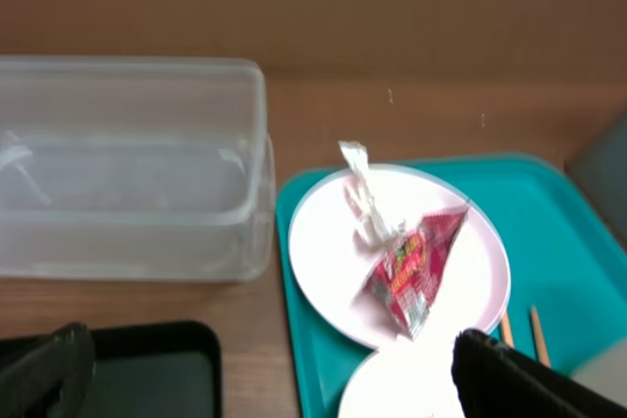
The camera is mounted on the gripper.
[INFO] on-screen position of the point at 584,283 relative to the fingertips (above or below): Above.
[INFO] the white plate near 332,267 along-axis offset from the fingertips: 20cm.
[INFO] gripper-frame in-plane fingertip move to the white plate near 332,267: 5cm to the right / 12cm down.
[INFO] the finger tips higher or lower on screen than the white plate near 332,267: Lower.
